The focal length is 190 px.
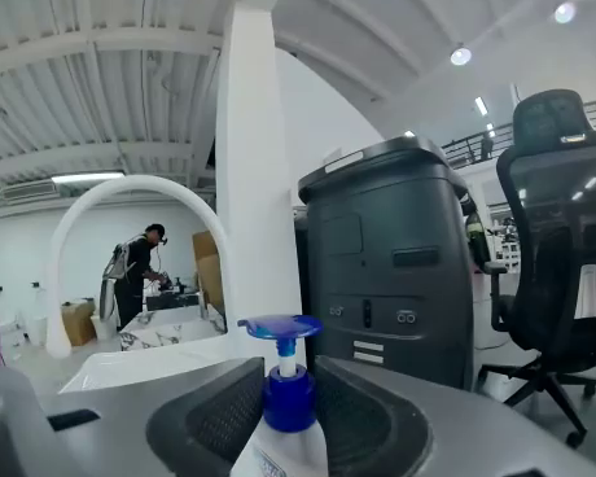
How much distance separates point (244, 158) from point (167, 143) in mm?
2602

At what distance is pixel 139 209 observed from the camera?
299.1cm

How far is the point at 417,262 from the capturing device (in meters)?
0.47

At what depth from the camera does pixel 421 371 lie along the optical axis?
422 mm

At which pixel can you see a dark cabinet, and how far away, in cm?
(393, 268), 51.2 cm

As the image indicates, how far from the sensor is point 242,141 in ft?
2.19

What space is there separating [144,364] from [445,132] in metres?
7.06

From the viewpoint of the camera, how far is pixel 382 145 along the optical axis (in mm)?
488

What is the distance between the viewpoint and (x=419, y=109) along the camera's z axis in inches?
180.97

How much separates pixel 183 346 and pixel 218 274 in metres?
1.16

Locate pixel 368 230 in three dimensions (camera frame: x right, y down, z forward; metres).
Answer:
(0.209, -0.027, 0.569)

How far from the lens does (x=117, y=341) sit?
219.0cm

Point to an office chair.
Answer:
[568, 243]

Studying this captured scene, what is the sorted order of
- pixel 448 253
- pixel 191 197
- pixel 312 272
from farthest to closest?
pixel 312 272 > pixel 448 253 > pixel 191 197

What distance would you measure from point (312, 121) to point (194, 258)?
1.98m

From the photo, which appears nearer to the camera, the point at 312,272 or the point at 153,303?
the point at 312,272

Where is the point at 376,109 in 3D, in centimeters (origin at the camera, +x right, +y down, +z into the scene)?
(235.2, -390.2, 525.4)

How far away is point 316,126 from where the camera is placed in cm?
218.6

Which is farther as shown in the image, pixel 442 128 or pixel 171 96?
pixel 442 128
